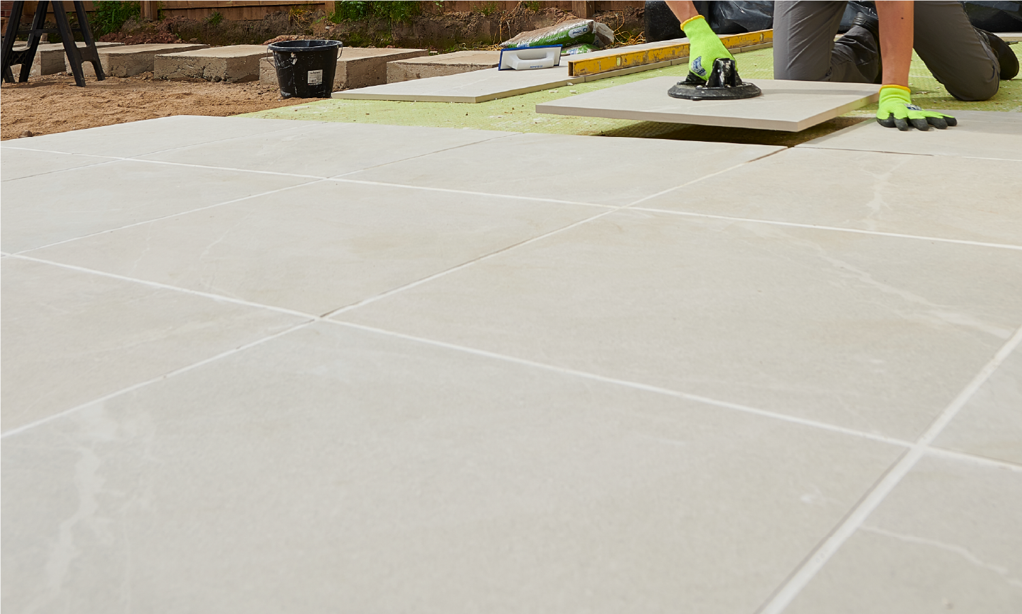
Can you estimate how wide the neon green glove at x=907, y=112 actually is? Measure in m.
0.10
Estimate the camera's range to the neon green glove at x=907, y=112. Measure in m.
3.41
